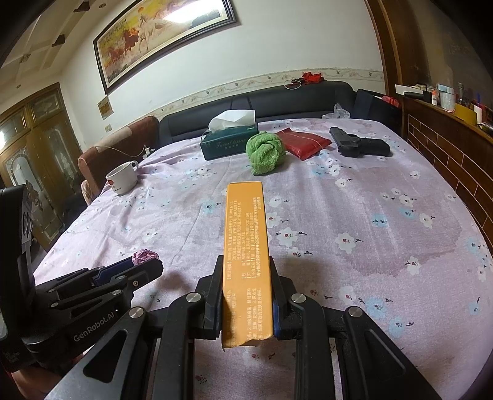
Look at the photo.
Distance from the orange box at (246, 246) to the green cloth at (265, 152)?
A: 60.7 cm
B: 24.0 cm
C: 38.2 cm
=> B
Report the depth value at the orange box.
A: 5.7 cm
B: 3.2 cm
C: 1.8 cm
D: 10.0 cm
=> D
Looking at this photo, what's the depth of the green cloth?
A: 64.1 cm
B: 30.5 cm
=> B
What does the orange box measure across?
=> 2.4 cm
